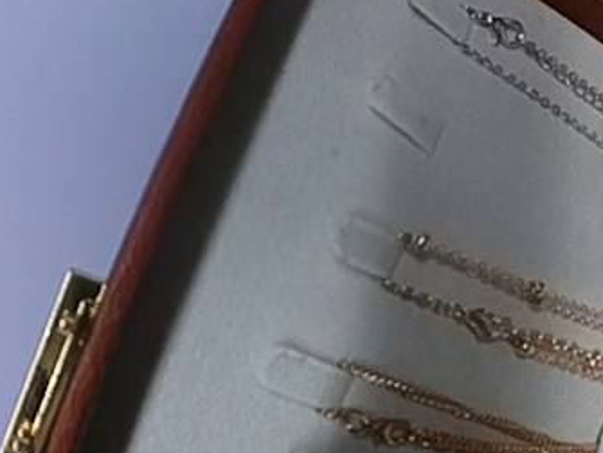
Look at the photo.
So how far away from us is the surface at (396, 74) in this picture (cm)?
11.4 centimeters
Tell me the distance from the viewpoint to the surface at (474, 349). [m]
0.117 meters
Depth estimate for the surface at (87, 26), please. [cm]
46.7 centimeters
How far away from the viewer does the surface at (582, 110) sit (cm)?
13.1 centimeters
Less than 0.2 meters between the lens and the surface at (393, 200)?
yes
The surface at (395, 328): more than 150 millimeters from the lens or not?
no
